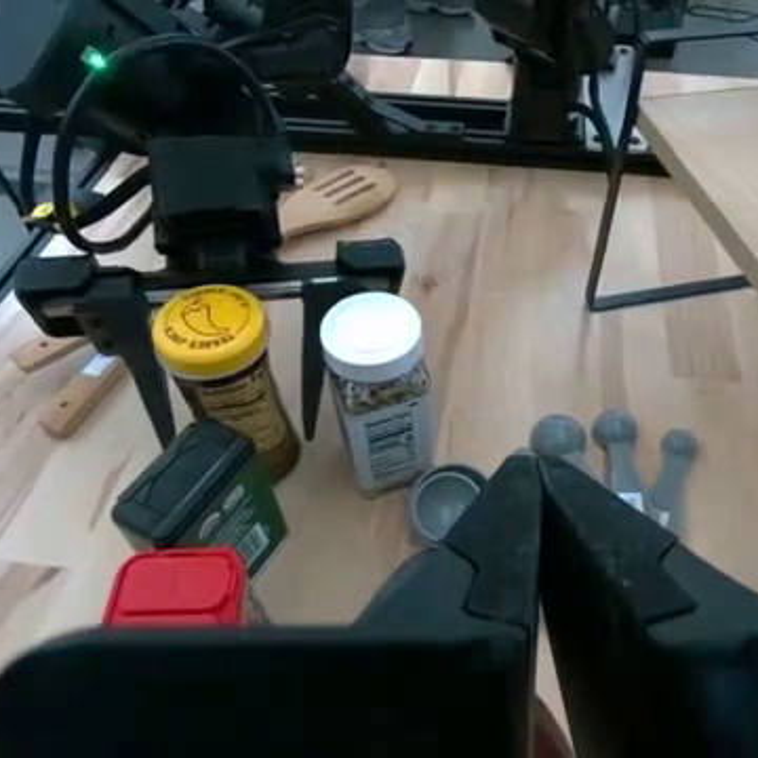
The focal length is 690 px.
The side offset from the fingertips to the dark grey square tin at pixel (198, 500) works out to 12.1 centimetres left.
Right now, the grey measuring spoons at pixel (613, 447) is 28.2 centimetres from the gripper tips.
Counting only the direction the gripper points, the dark grey square tin at pixel (198, 500) is ahead of the jaw tips by 14.6 centimetres.
Relative to the gripper, the round yellow-capped jar at pixel (226, 369) is on the left.
Centering the tool tip on the white-capped jar at pixel (373, 384) calls for a sideways translation of 5.3 centimetres left.
To face the dark grey square tin at pixel (198, 500) head-on, the arm should shift in its camera frame down.
